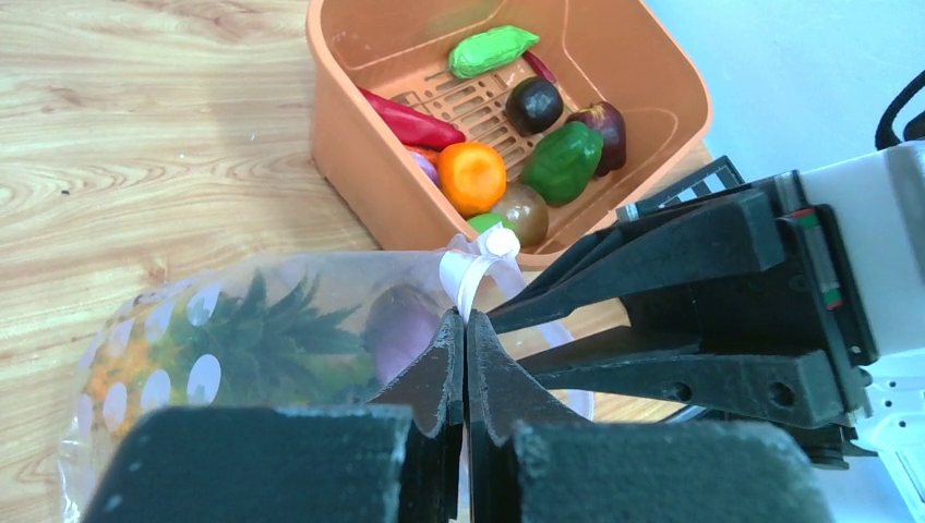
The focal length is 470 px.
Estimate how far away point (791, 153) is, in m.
0.73
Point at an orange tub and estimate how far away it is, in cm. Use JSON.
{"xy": [380, 43], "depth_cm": 44.6}
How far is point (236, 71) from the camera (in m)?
0.47
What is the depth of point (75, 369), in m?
0.34
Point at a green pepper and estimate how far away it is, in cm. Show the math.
Location: (563, 160)
Edge pixels: (536, 147), (590, 177)
Span in pixels = √((590 - 536)² + (177 - 147)²) = 62 px
Actual span ≈ 6.7 cm
Depth = focal length × actual span / span in pixels = 470 × 6.7 / 62 = 50.8 cm
